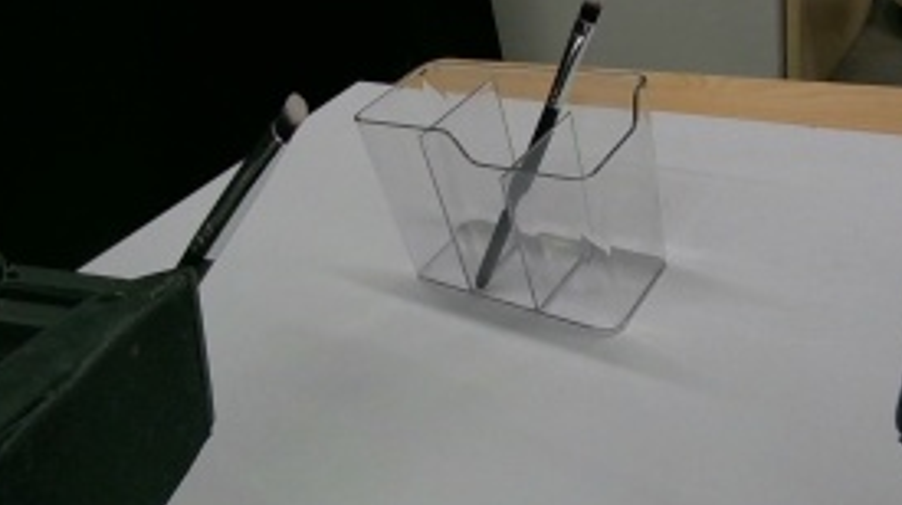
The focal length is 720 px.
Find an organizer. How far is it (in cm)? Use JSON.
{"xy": [569, 188], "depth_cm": 28.3}
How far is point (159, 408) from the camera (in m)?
0.078
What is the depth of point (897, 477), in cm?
24.1
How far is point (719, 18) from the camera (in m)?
1.483
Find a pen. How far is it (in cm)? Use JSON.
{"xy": [582, 24], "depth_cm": 30.8}
